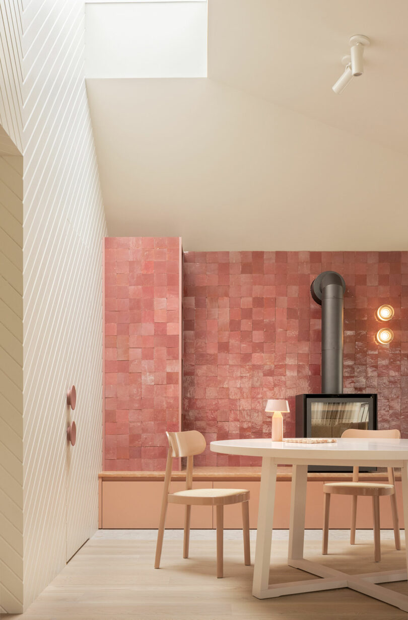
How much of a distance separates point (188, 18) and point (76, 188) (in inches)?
58.3

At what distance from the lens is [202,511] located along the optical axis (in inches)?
183

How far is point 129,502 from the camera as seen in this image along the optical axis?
4688 millimetres

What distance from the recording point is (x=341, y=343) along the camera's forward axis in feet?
17.1

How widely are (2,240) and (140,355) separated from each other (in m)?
2.45

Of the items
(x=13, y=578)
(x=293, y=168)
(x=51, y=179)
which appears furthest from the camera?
(x=293, y=168)

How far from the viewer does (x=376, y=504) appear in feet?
12.4

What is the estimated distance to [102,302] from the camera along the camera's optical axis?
16.6 ft

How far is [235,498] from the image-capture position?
135 inches

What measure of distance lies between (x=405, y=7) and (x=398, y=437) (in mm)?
2585

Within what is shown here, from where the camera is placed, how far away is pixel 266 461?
3012 mm

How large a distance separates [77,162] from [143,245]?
1.23 meters

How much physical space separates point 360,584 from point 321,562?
59 centimetres

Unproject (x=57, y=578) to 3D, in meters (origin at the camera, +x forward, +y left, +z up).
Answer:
(3.29, 0.81, -1.50)

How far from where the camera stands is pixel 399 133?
431 centimetres

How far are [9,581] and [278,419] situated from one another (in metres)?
1.55

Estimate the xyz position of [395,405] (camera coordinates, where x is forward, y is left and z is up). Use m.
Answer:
(5.47, -1.77, -0.88)

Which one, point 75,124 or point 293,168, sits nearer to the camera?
point 75,124

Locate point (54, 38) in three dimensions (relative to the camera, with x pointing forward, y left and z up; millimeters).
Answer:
(3400, 859, 1562)

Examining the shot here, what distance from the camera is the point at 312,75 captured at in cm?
390

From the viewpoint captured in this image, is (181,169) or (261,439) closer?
(261,439)

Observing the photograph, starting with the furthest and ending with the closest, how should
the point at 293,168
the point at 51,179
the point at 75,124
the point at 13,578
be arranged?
1. the point at 293,168
2. the point at 75,124
3. the point at 51,179
4. the point at 13,578

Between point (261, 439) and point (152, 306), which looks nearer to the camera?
point (261, 439)
